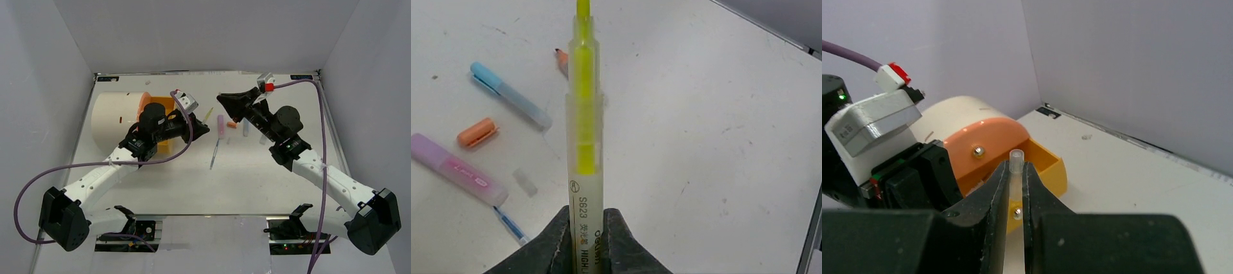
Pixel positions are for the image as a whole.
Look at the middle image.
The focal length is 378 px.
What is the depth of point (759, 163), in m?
0.48
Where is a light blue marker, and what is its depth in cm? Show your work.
Location: (510, 94)
Edges: (471, 66), (550, 126)
Span in pixels = sqrt((550 - 471)^2 + (126 - 66)^2) = 99 px
Physical span ≈ 11.9 cm
Distance from the camera = focal length * physical span / span in pixels = 378 * 11.9 / 99 = 45.4 cm
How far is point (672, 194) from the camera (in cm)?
44.0
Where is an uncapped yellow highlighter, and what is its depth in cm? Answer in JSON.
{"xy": [583, 123], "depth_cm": 9.7}
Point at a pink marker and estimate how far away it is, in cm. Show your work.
Location: (456, 168)
Edges: (449, 180), (462, 160)
Span in pixels = sqrt((462 - 449)^2 + (180 - 160)^2) = 24 px
Physical span ≈ 2.4 cm
Distance from the camera = focal length * physical span / span in pixels = 378 * 2.4 / 24 = 37.8 cm
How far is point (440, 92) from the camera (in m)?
0.44
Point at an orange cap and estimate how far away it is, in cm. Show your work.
Location: (478, 132)
Edges: (459, 144), (494, 123)
Span in pixels = sqrt((494 - 459)^2 + (144 - 123)^2) = 41 px
Physical span ≈ 4.4 cm
Distance from the camera = focal length * physical span / span in pixels = 378 * 4.4 / 41 = 40.6 cm
